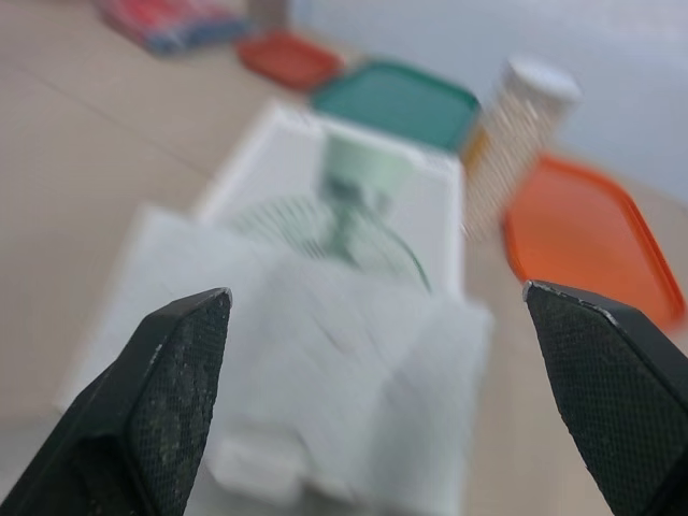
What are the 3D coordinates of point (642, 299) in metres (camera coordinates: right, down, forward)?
(0.257, 0.036, 0.366)

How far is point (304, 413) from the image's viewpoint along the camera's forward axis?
0.13m

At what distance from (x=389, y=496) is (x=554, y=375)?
5.8 centimetres

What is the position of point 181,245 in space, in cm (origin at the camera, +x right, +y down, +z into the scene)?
(-5.8, -0.4, 15.1)

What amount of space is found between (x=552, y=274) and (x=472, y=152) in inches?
4.83

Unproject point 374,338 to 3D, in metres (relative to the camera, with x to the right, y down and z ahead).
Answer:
(0.009, 0.025, 0.134)

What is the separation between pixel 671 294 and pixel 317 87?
0.43 meters

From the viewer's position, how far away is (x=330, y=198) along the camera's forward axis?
231mm

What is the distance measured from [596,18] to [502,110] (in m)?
0.43

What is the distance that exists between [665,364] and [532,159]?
301 mm

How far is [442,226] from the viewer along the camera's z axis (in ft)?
0.75

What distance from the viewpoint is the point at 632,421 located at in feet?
0.21

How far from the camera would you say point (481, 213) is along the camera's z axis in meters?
0.37

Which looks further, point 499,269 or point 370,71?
point 370,71

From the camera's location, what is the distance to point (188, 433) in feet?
0.24

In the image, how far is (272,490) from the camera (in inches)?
4.22

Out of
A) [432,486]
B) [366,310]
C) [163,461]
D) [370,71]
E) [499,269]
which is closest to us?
[163,461]

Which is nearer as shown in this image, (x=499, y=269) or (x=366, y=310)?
(x=366, y=310)

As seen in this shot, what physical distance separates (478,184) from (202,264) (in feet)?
0.89

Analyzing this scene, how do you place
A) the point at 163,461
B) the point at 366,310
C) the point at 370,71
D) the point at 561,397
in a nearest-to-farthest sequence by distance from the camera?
the point at 163,461 → the point at 561,397 → the point at 366,310 → the point at 370,71

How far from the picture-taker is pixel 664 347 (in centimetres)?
6.6

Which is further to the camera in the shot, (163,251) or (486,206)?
(486,206)

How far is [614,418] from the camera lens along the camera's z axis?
2.72 inches
